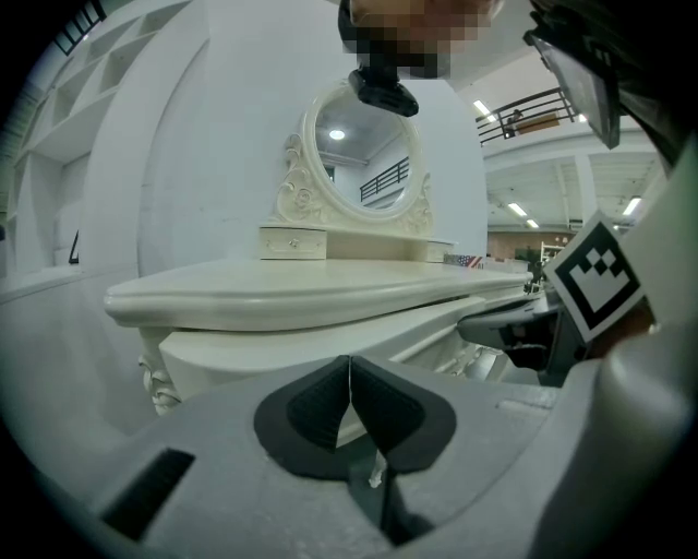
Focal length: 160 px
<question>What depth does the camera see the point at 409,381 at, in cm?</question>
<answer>6.9</answer>
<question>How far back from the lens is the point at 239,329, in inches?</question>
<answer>4.2</answer>
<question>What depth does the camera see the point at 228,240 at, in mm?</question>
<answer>437</answer>
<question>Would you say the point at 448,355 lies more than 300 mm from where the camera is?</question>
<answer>No.</answer>
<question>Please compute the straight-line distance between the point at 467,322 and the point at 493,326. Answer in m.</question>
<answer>0.033</answer>
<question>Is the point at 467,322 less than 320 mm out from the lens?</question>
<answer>Yes.</answer>
